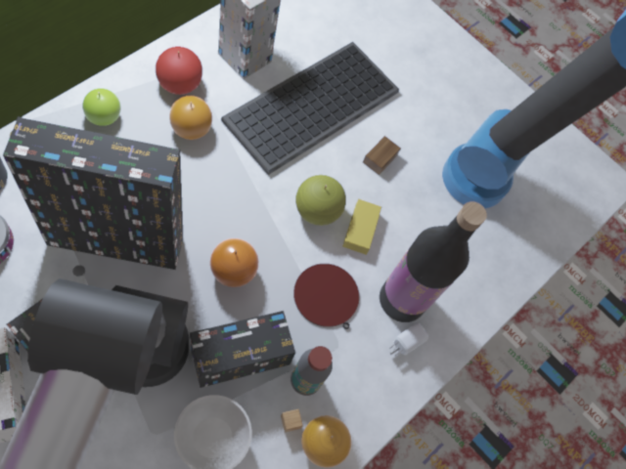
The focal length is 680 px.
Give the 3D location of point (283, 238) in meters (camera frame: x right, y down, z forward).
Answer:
(-0.047, 0.007, 1.071)

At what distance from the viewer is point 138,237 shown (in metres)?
0.93

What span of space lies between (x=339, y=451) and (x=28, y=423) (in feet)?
1.43

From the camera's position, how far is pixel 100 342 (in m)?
0.58

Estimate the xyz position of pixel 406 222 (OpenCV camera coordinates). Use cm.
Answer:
(15.4, -2.0, 112.0)

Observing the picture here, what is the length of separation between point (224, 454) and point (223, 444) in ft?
0.05

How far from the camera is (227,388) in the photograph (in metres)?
0.96

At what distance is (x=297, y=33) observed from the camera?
1252 millimetres

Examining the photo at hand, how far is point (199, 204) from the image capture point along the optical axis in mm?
1073

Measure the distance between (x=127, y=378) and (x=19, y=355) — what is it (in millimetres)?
420

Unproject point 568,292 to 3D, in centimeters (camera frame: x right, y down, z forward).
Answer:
(71.2, 16.2, 190.3)

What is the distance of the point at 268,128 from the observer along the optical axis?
113.8 cm

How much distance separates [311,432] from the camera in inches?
35.47

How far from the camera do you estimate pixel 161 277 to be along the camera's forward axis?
39.86 inches

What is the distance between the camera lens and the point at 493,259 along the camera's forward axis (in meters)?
1.12

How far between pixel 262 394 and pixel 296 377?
69 mm

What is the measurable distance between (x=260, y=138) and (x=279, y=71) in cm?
15.6

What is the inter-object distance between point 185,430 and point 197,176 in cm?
40.3
